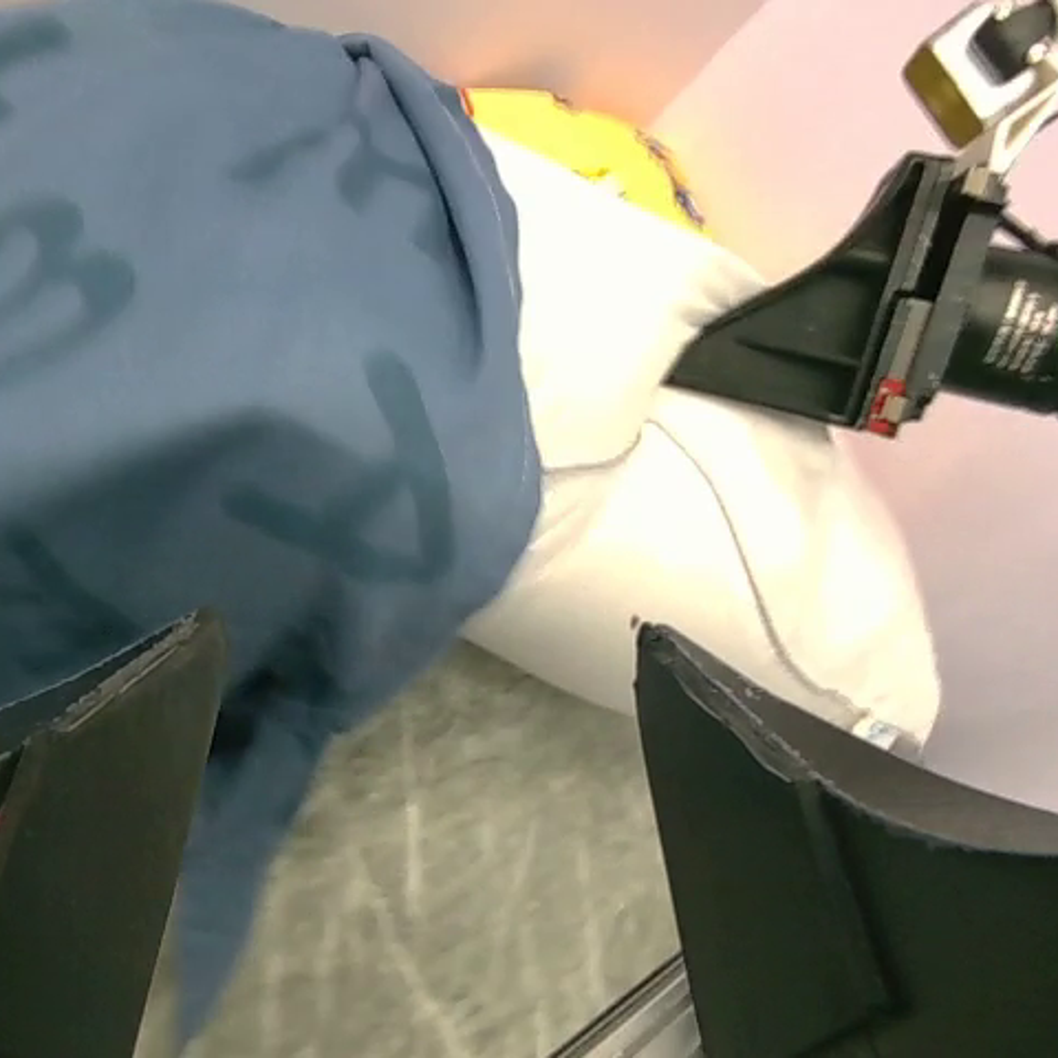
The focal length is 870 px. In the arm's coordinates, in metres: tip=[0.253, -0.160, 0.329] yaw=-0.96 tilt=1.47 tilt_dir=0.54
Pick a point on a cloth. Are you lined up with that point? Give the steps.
Cloth: pixel (91, 331)
Where the gripper would land if lowered vertically: (30, 893)
Offset right in the picture: about -0.064 m (measured in the arm's xy plane; from this camera angle, the point appears right of the landing spot)
Offset up in the picture: about 0.057 m
Picture right, in the arm's axes = (cos(yaw), sin(yaw)) = (cos(-0.96), sin(-0.96)) = (0.574, -0.819)
Picture up, in the arm's axes = (-sin(yaw), cos(yaw)) = (0.819, 0.574)
Move = offset right * picture right + offset up * picture up = -0.064 * (0.574, -0.819) + 0.057 * (0.819, 0.574) = (0.010, 0.085) m
Goal = tip + move = (0.253, -0.160) + (0.010, 0.085) = (0.263, -0.075) m
Distance to move = sqrt(0.010^2 + 0.085^2) = 0.086 m
Lined up (within 0.02 m)? 0.086 >= 0.02, so no
